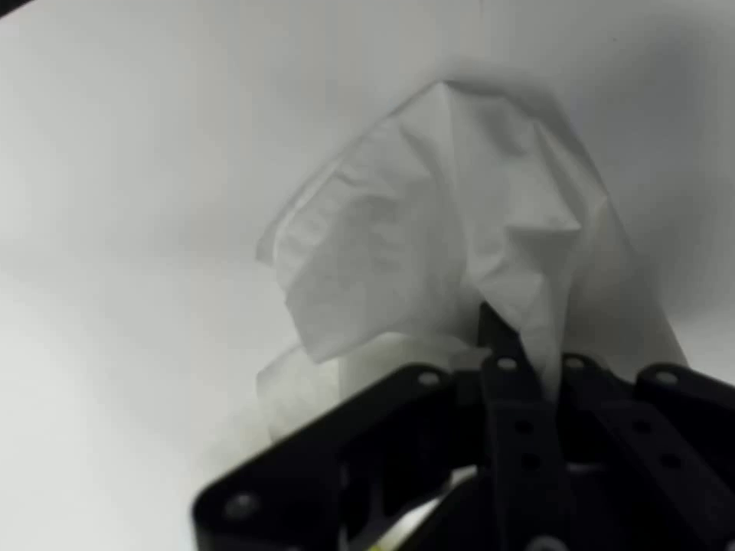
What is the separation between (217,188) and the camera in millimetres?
195

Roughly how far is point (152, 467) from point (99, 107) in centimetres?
12.9

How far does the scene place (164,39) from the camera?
0.20 metres

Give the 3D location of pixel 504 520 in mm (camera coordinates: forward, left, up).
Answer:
(73, -18, -32)

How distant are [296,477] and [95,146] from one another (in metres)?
0.16

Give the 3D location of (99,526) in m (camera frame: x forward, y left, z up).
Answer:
(0.207, 0.095, -0.090)

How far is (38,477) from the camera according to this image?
21.3 centimetres

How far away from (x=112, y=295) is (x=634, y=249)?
0.17m

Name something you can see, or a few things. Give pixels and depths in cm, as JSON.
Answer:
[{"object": "napkin", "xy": [400, 246], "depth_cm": 16.1}]

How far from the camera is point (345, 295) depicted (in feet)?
0.54

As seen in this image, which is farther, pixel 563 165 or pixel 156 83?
pixel 156 83

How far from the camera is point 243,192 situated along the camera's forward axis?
0.19 metres

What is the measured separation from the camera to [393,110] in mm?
180

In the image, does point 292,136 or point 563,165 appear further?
point 292,136

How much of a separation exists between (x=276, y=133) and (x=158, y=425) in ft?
0.36

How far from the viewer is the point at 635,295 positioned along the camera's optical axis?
0.526 feet

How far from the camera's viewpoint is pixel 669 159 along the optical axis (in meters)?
0.16
